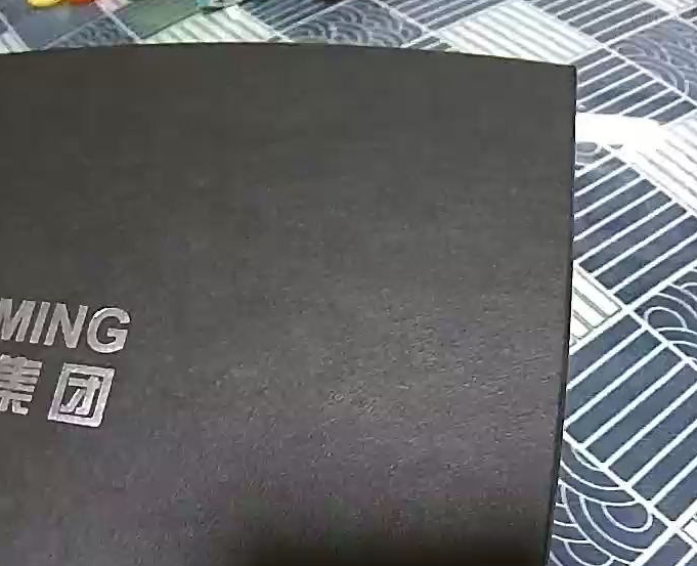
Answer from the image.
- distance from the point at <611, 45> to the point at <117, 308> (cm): 38.0
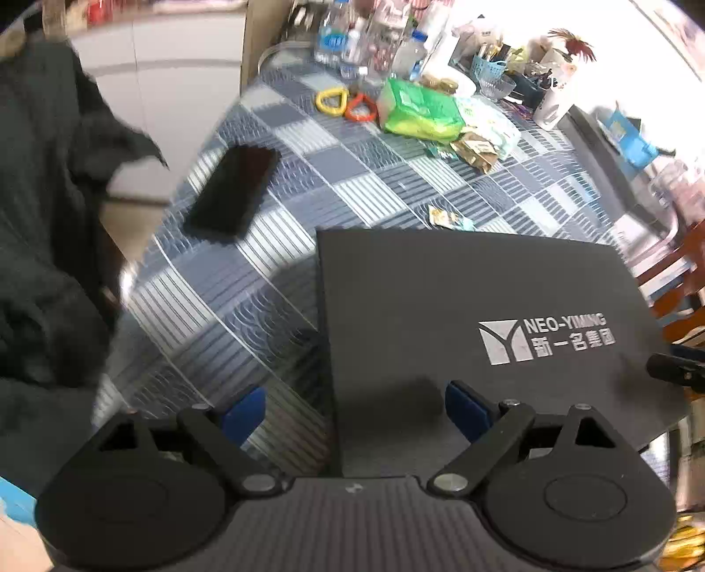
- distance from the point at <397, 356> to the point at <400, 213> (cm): 29.7
